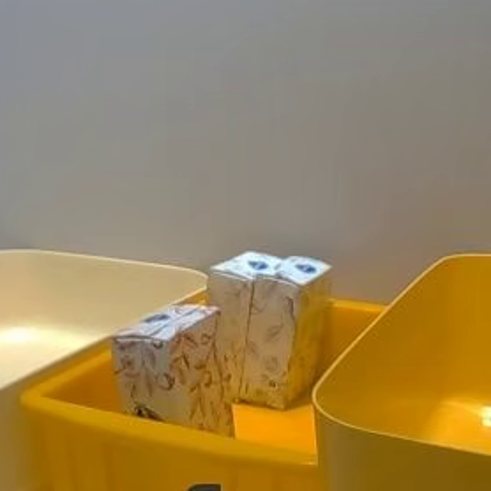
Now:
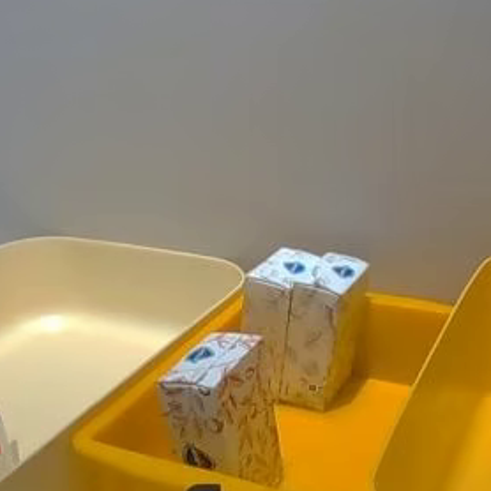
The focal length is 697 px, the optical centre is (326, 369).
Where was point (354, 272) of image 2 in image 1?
[316, 270]
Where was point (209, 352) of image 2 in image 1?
[165, 316]
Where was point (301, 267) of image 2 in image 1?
[264, 265]
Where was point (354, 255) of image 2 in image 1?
[316, 258]
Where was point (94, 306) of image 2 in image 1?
[61, 319]
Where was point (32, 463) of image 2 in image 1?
out of view
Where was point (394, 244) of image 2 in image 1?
[357, 249]
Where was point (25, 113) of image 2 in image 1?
[7, 128]
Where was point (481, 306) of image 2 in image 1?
[439, 302]
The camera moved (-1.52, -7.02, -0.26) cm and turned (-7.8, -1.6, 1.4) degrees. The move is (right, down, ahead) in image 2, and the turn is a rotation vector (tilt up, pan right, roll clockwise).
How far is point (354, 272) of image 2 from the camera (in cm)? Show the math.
Match in image 1: (316, 270)
Lens distortion: small
Corrected for the turn = (316, 270) rotated by (7.8, 1.6, -1.4) degrees = (332, 171)
Parallax in y = 171 - 272 = -101 px
Pixels from centre = 171 - 369 = -198 px
Depth = (focal length * move down - pixels from centre * move ahead) / parallax = (697 * (-7.02) - (-198) * (-0.26)) / (-101) = (-4892.94 - 51.48) / (-101) = -4944.42 / (-101) = 49.0 cm
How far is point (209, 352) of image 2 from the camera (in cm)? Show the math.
Match in image 1: (165, 316)
Lens distortion: small
Corrected for the turn = (165, 316) rotated by (7.8, 1.6, -1.4) degrees = (180, 223)
Parallax in y = 223 - 352 = -129 px
Pixels from centre = 223 - 369 = -146 px
Depth = (focal length * move down - pixels from centre * move ahead) / parallax = (697 * (-7.02) - (-146) * (-0.26)) / (-129) = (-4892.94 - 37.96) / (-129) = -4930.9 / (-129) = 38.2 cm
